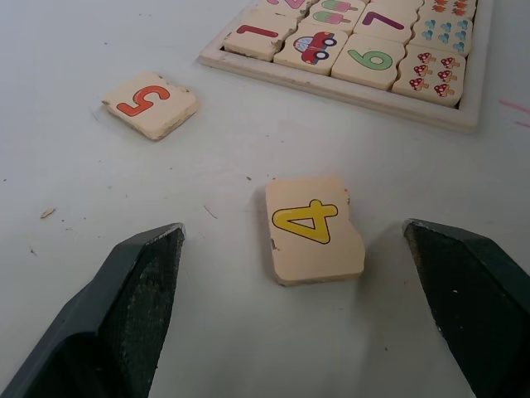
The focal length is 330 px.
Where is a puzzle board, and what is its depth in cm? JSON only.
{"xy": [436, 104], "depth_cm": 13.6}
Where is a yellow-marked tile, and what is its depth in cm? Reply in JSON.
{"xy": [368, 60], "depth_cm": 14.8}
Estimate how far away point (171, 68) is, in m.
0.156
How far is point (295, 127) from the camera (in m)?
0.132
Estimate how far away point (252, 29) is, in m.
0.162
